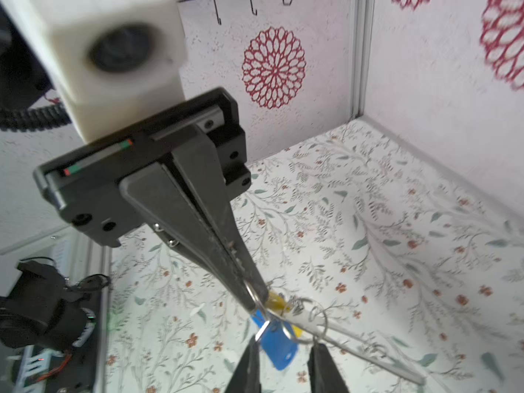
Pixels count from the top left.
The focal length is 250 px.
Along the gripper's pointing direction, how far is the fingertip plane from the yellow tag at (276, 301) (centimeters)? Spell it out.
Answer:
three centimetres
